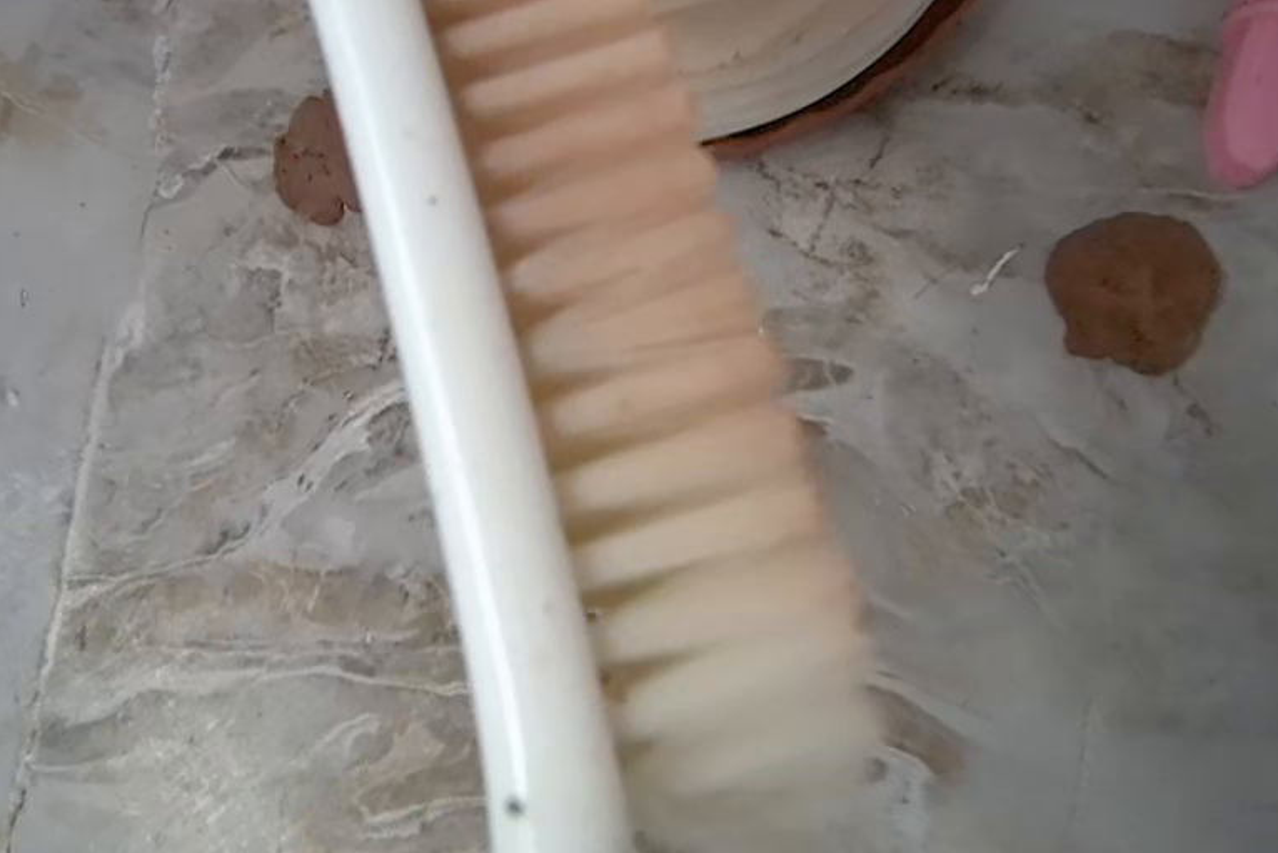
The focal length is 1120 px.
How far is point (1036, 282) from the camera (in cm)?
30.2
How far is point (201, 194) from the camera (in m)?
0.356
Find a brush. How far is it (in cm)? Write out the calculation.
Position in the image: (654, 591)
Opposite edges: (454, 604), (840, 547)
Size in pixels = √((840 − 454)² + (604 − 547)²) = 390 px
Actual size ≈ 3.1 cm
Depth = focal length × actual size ÷ size in pixels = 1120 × 3.1 ÷ 390 = 8.9 cm
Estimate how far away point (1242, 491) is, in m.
0.278
